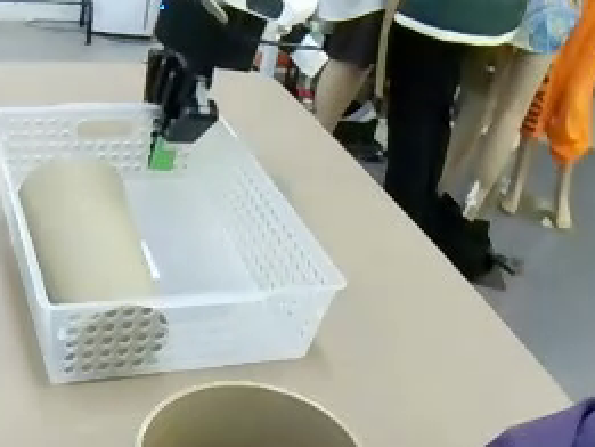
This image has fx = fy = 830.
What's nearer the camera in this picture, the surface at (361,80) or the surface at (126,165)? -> surface at (126,165)
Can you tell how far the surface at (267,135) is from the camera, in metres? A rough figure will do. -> 1.0
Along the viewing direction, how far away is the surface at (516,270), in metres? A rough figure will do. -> 2.6
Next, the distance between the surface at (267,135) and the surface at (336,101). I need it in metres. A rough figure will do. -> 1.6
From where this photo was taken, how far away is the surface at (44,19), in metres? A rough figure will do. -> 4.0
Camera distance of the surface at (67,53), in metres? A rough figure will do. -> 3.6
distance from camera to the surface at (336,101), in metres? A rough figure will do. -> 2.6
